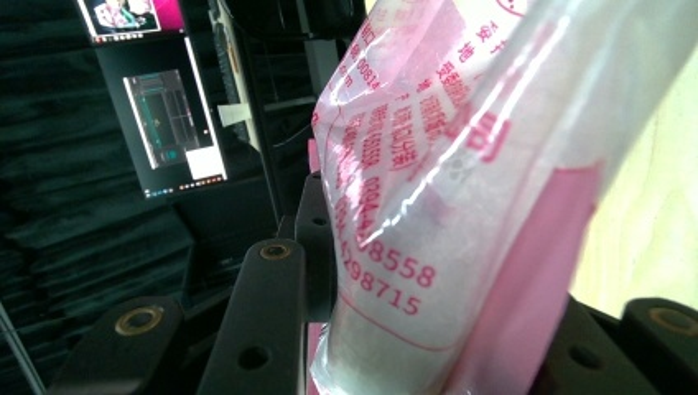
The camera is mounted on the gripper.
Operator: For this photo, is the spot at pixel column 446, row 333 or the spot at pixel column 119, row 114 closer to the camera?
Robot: the spot at pixel column 446, row 333
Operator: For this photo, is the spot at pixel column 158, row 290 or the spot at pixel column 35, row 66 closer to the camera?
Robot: the spot at pixel column 35, row 66
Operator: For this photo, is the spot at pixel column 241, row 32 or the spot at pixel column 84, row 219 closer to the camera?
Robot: the spot at pixel column 241, row 32
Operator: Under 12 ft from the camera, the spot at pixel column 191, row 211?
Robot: yes
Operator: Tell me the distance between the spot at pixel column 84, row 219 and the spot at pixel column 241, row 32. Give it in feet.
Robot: about 5.9 ft
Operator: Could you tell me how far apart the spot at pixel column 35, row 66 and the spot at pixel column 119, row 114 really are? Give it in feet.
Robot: about 2.4 ft
